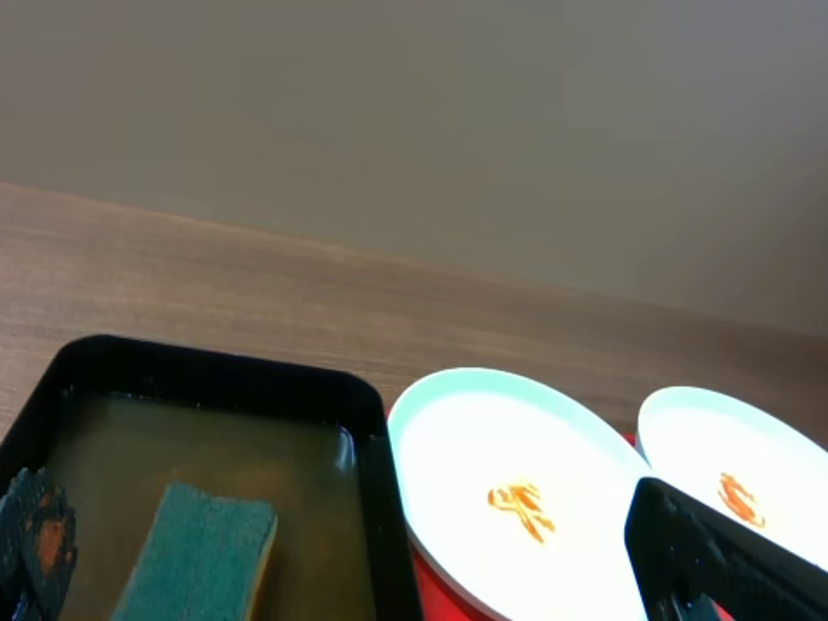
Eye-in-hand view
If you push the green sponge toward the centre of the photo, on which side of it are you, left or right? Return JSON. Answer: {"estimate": "left"}
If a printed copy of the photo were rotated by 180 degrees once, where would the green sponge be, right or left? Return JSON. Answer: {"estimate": "right"}
